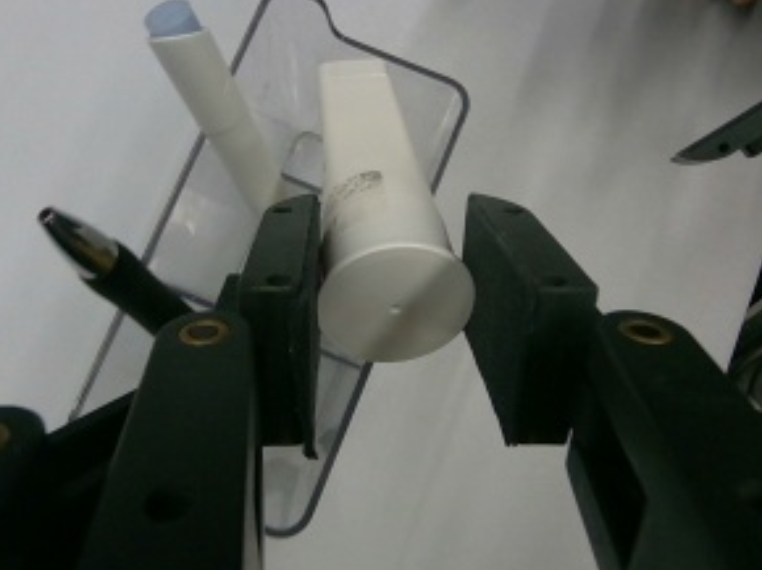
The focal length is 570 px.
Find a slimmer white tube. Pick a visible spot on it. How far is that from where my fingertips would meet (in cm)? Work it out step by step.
Where the fingertips would meet: pixel (379, 243), depth: about 10.8 cm
Slimmer white tube: pixel (216, 95), depth: about 12.6 cm
Forward = object depth - fingertip depth = 12.6 - 10.8 = 1.8 cm
Right of the fingertips: about -3.5 cm
Down from the fingertips: about -3.3 cm
Distance = sqrt(forward^2 + right^2 + down^2) = sqrt(1.8^2 + (-3.5)^2 + (-3.3)^2) = 5.1 cm
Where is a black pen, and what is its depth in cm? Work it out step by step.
Position in the image: (111, 271)
Opposite edges: (90, 287), (128, 247)
Size in pixels = sqrt((128 - 90)^2 + (287 - 247)^2) = 55 px
True size: about 1.1 cm
Distance from the camera = focal length * true size / size in pixels = 570 * 1.1 / 55 = 11.4 cm
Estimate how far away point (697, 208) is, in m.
0.250
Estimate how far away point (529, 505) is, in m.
0.233
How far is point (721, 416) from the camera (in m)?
0.059
